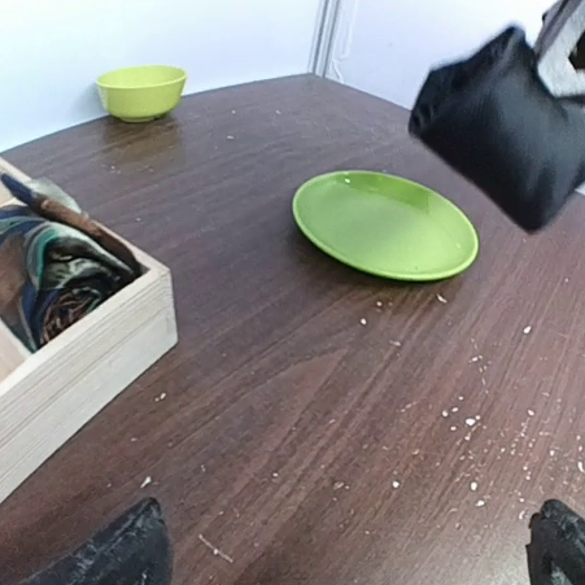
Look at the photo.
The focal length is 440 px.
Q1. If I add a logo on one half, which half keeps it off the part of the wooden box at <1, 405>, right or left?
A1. right

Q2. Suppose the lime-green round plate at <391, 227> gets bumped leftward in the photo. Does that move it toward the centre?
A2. yes

